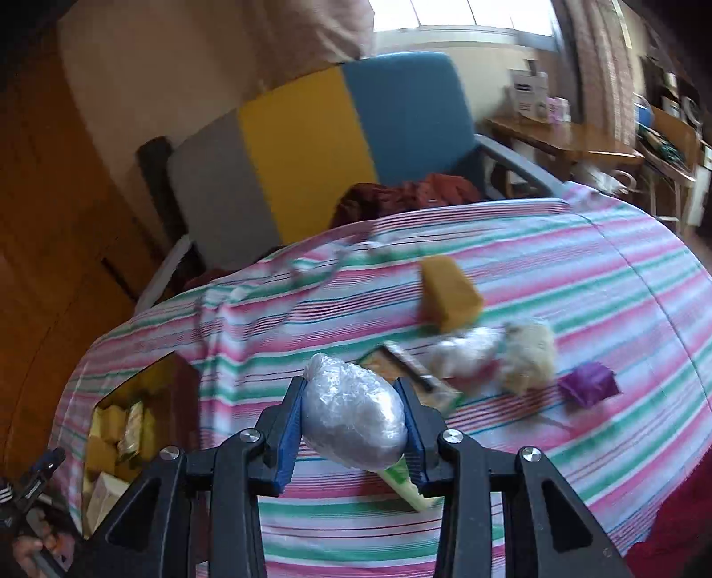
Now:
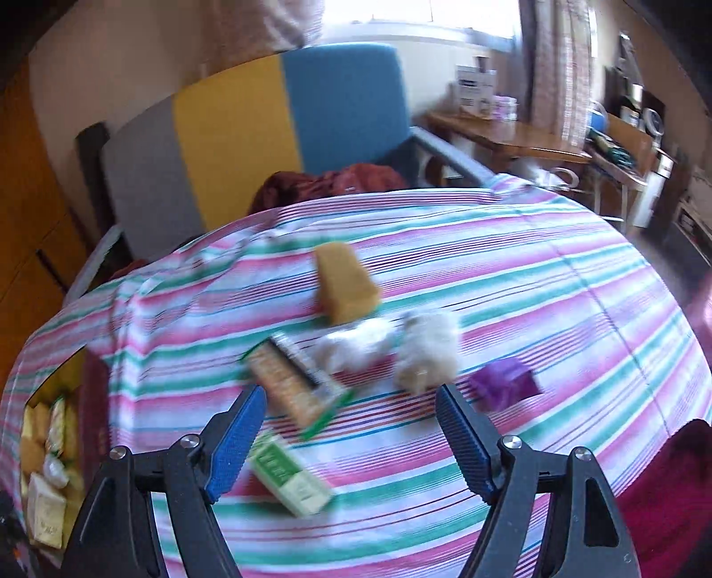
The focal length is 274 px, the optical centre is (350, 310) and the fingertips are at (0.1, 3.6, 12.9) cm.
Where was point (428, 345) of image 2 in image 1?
[529, 351]
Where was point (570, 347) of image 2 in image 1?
[641, 352]
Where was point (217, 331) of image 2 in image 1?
[322, 339]
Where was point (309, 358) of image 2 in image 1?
[421, 364]
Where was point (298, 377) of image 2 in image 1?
[413, 382]
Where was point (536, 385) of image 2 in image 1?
[617, 388]
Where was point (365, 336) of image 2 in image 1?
[473, 343]
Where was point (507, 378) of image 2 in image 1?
[593, 381]
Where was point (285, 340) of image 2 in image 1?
[397, 347]
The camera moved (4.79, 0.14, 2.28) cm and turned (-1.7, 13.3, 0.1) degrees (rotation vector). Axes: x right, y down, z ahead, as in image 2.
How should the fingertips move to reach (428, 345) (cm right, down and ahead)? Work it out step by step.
In image 1: (529, 351)
Lens distortion: too large to triangulate
Estimated depth: about 21.5 cm
Right of the camera: about 6.4 cm
Down from the camera: about 2.9 cm
From the fingertips = (right, down, depth) - fingertips = (6.4, 2.9, 21.5) - (0.1, 3.6, 12.9) = (6.3, -0.7, 8.6) cm
Is that point where the fingertips would close? no
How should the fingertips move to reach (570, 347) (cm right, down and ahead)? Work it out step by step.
In image 1: (641, 352)
Lens distortion: too large to triangulate
Estimated depth: about 23.0 cm
Right of the camera: about 24.6 cm
Down from the camera: about 4.1 cm
From the fingertips = (right, down, depth) - fingertips = (24.6, 4.1, 23.0) - (0.1, 3.6, 12.9) = (24.5, 0.5, 10.1) cm
Is that point where the fingertips would close? no
